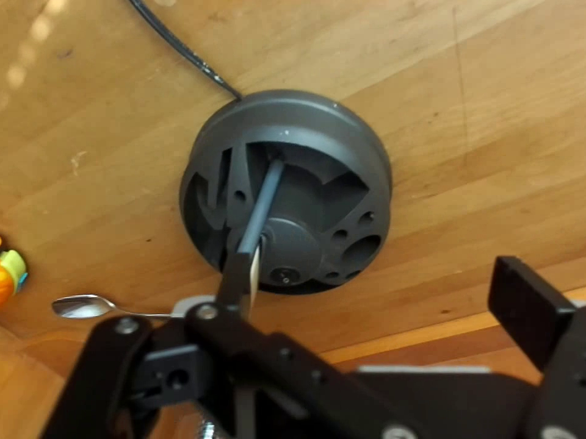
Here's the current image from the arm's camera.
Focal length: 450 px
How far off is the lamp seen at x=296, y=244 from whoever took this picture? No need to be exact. 31 cm
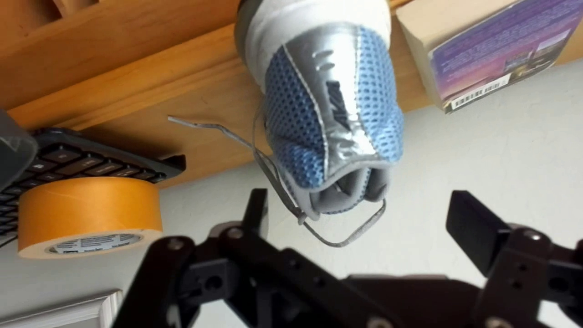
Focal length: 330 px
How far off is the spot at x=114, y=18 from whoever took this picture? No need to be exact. 23 cm
